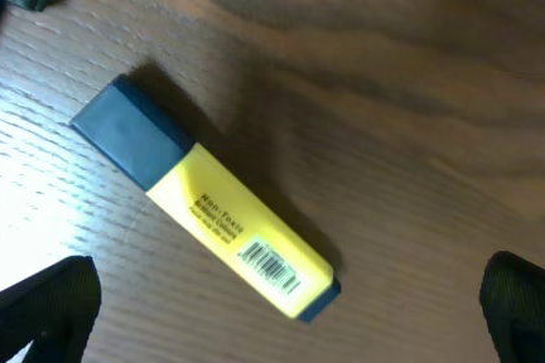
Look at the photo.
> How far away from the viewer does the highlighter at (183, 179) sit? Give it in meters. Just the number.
0.137
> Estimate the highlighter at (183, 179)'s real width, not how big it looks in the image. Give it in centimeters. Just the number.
2.5
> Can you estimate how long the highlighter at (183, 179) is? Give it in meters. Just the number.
0.113
